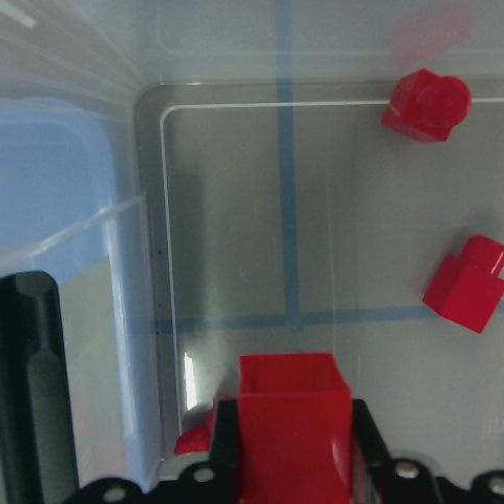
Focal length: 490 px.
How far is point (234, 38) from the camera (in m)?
0.237
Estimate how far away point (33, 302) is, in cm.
14.7
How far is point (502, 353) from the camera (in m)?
0.337
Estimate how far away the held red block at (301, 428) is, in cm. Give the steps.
Physical span ~ 3.1 cm
Opposite edges: (238, 428), (352, 428)
Span in the image = 352 - 238 = 114 px
Depth = focal length * physical span / span in the image = 490 * 3.1 / 114 = 13.3 cm
